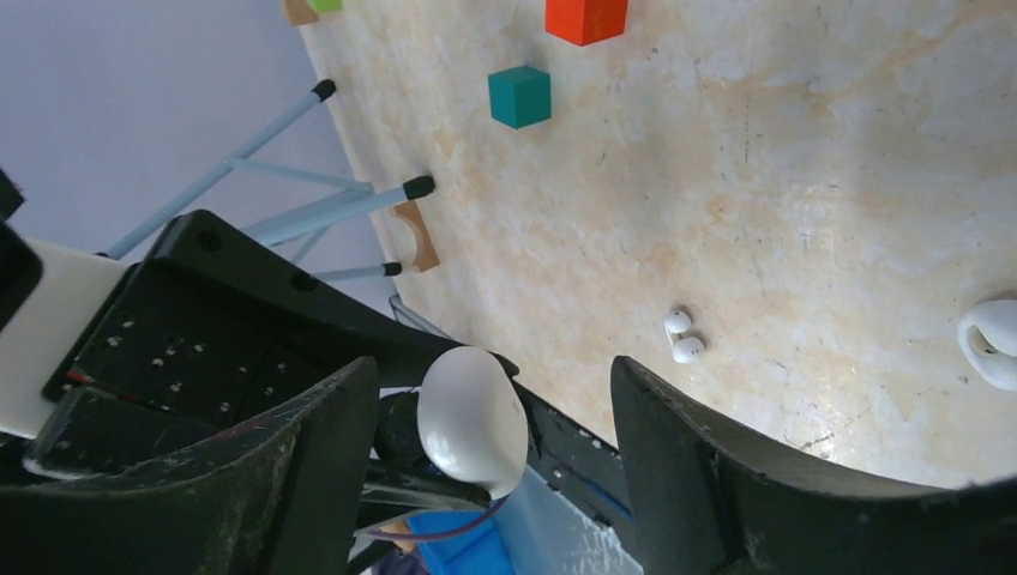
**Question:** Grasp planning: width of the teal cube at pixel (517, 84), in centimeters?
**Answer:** 3.3

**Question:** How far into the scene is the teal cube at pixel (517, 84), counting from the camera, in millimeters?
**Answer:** 272

